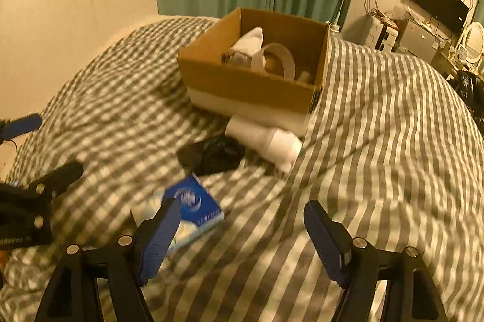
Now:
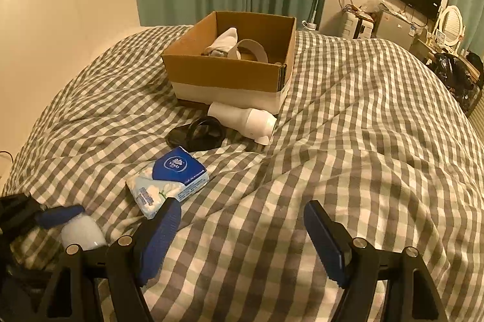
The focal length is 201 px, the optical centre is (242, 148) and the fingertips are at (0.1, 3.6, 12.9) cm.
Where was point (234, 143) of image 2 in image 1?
[252, 166]
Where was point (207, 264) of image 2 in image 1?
[219, 318]
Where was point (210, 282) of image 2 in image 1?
out of view
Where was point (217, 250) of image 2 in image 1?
[230, 305]
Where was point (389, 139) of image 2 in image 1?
[417, 184]
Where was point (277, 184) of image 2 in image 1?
[300, 240]
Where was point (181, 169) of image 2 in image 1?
[194, 206]
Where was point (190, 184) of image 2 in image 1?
[203, 225]
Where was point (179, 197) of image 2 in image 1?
[190, 237]
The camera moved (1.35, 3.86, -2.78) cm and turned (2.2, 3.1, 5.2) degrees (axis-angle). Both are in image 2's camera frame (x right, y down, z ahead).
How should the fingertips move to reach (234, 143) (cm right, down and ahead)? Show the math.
In image 1: (252, 166)
Lens distortion: small
Without the rotation = (252, 166) rotated by (-2.2, -3.1, -5.2) degrees = (243, 173)
Disparity in y = 173 - 143 = 30 px
Pixels from centre = 173 - 148 = 25 px
Depth = (focal length * move down - pixels from centre * move ahead) / disparity = (201 * 3.86 - 25 * (-2.78)) / 30 = (775.86 - (-69.5)) / 30 = 845.36 / 30 = 28.2 cm
Right of the camera = (x - centre x) * depth / focal length = (234 - 242) * 28.2 / 201 = -1.1 cm
Down from the camera = (y - centre y) * depth / focal length = (143 - 148) * 28.2 / 201 = -0.7 cm
From the fingertips = (right, down, depth) - fingertips = (-1.1, -0.7, 28.2) - (0.1, 3.6, 12.9) = (-1.2, -4.3, 15.3) cm
Between the fingers? no
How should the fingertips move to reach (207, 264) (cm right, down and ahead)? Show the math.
In image 1: (219, 318)
Lens distortion: too large to triangulate
Depth: about 11.9 cm
Right of the camera: about -2.4 cm
Down from the camera: about 7.9 cm
From the fingertips = (right, down, depth) - fingertips = (-2.4, 7.9, 11.9) - (0.1, 3.6, 12.9) = (-2.5, 4.3, -1.0) cm
Between the fingers? no
